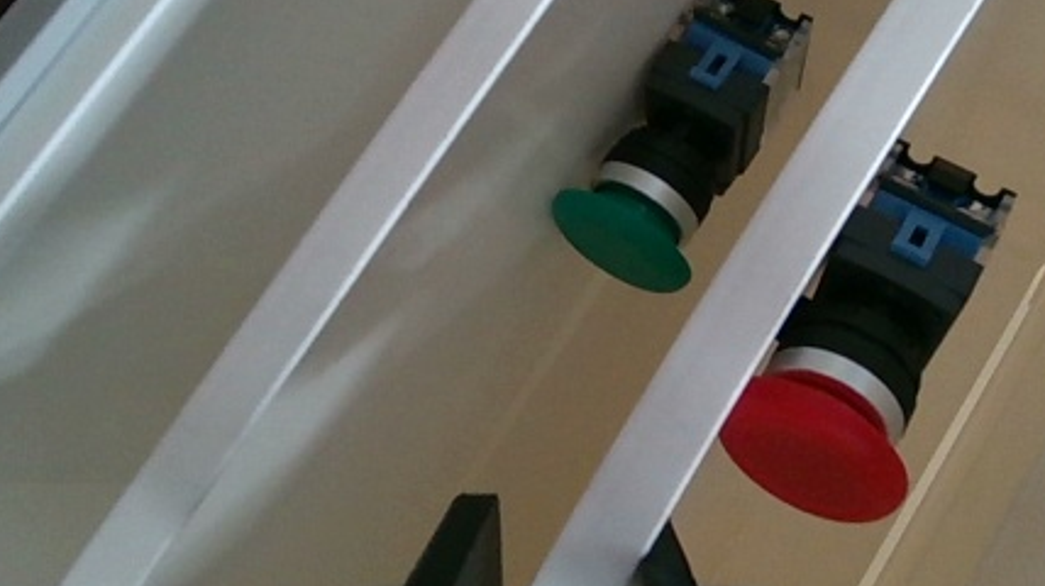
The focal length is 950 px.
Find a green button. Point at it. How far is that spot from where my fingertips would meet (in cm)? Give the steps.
Where the fingertips would meet: pixel (561, 548), depth ~ 16.4 cm
Green button: pixel (616, 228), depth ~ 22.9 cm
Forward = object depth - fingertip depth = 22.9 - 16.4 = 6.5 cm
Right of the fingertips ~ 0.9 cm
Down from the fingertips ~ -5.3 cm
Total distance = sqrt(forward**2 + right**2 + down**2) = sqrt(6.5**2 + 0.9**2 + (-5.3)**2) = 8.4 cm
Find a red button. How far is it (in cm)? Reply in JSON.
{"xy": [799, 430], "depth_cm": 18.9}
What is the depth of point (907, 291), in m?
0.19
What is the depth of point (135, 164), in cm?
19.2
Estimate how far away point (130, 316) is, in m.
0.21
